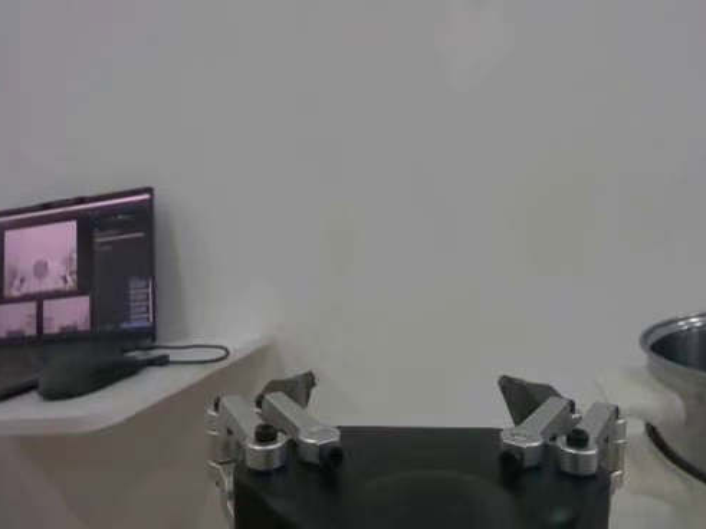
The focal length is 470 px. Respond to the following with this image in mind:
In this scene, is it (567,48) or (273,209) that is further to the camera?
(273,209)

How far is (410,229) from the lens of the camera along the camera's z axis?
714 mm

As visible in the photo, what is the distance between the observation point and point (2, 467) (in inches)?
37.12

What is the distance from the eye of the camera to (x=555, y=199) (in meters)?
0.65

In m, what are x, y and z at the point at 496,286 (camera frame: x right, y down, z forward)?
(0.211, 0.033, 0.680)

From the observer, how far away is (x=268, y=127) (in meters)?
0.77

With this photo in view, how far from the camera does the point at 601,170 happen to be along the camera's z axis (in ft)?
2.06

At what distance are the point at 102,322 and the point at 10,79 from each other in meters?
0.49

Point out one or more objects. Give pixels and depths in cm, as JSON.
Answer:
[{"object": "mouse", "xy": [86, 371], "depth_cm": 53.2}, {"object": "laptop", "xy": [68, 283], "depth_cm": 84.1}]

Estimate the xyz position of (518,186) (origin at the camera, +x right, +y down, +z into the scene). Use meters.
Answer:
(0.239, -0.113, 0.664)

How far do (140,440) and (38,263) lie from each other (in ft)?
1.17

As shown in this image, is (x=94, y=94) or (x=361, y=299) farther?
(x=94, y=94)

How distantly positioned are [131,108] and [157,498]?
2.229 feet

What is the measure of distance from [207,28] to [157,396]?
59.9 cm

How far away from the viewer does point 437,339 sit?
27.88 inches

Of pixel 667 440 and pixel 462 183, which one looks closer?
pixel 667 440

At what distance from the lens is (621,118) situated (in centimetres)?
62.0

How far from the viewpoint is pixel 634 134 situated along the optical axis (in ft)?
2.02
